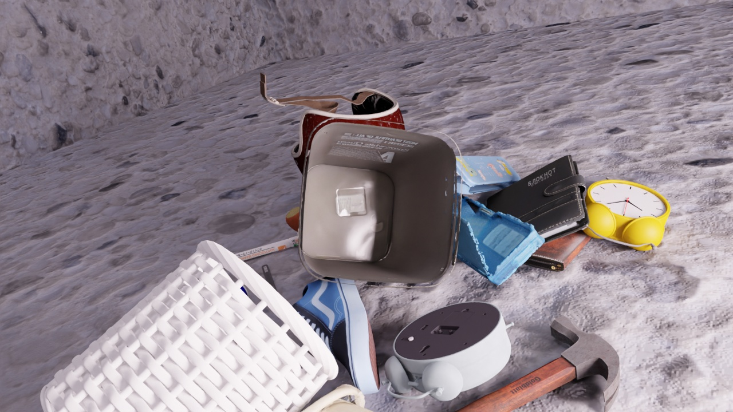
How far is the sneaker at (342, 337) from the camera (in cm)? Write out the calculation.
Edge pixels: (303, 291), (378, 389)
Real size across the line of sight ≈ 14.9 cm
Size in pixels = sqrt((378 - 303)^2 + (389 - 291)^2) = 123 px
Focal length ≈ 530 px
Distance = focal length * real size / size in pixels = 530 * 14.9 / 123 = 64.2 cm
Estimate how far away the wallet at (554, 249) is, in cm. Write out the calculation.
Edge pixels: (525, 263), (590, 237)
Real size across the line of sight ≈ 10.1 cm
Size in pixels = sqrt((590 - 525)^2 + (263 - 237)^2) = 70 px
Distance = focal length * real size / size in pixels = 530 * 10.1 / 70 = 76.5 cm
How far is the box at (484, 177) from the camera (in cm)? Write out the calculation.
Edge pixels: (460, 181), (520, 177)
Real size across the line of sight ≈ 10.2 cm
Size in pixels = sqrt((520 - 460)^2 + (181 - 177)^2) = 60 px
Distance = focal length * real size / size in pixels = 530 * 10.2 / 60 = 90.1 cm
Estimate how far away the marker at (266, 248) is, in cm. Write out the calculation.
Edge pixels: (238, 257), (298, 240)
Real size across the line of sight ≈ 11.2 cm
Size in pixels = sqrt((298 - 238)^2 + (257 - 240)^2) = 62 px
Distance = focal length * real size / size in pixels = 530 * 11.2 / 62 = 95.7 cm
